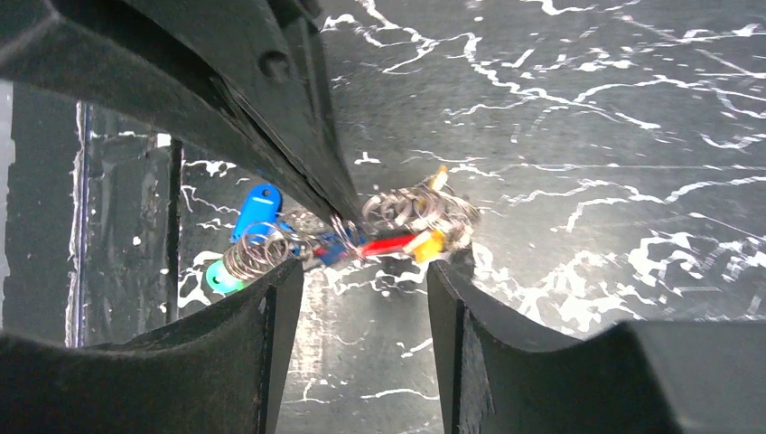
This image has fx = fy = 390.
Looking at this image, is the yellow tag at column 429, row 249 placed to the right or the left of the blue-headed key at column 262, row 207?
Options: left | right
right
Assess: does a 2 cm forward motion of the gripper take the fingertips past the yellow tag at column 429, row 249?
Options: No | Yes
No
